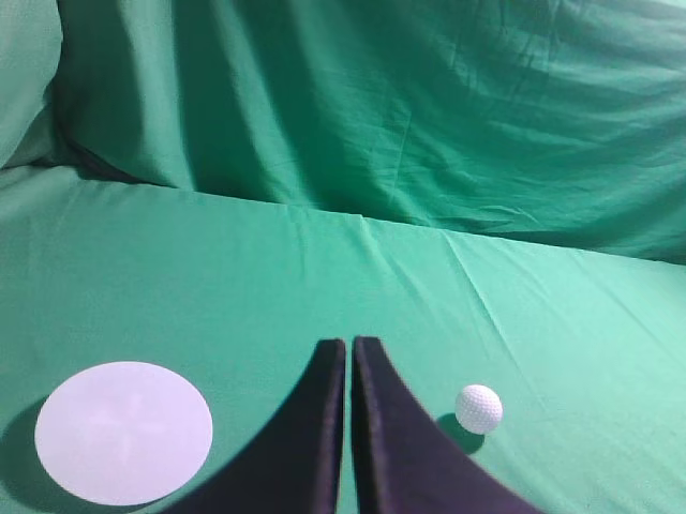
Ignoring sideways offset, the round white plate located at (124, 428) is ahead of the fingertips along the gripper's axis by 20 centimetres.
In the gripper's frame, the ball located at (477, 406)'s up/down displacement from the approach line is 21 centimetres down.
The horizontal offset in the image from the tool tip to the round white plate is 16 centimetres left.
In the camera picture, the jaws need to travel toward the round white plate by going down.
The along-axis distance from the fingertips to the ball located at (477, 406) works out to 25 centimetres.
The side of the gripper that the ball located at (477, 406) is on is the right.
